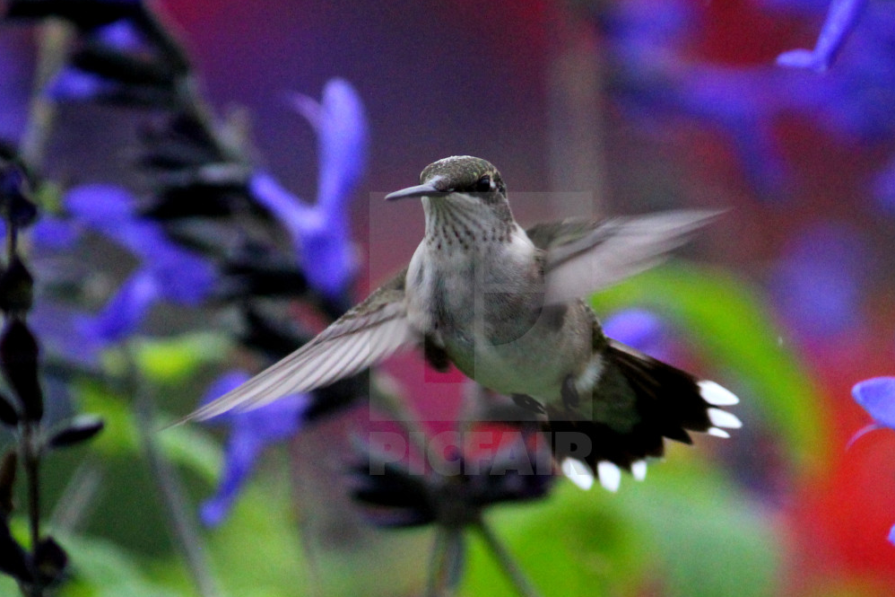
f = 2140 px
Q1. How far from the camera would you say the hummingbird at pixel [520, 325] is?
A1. Approximately 31.3 centimeters.

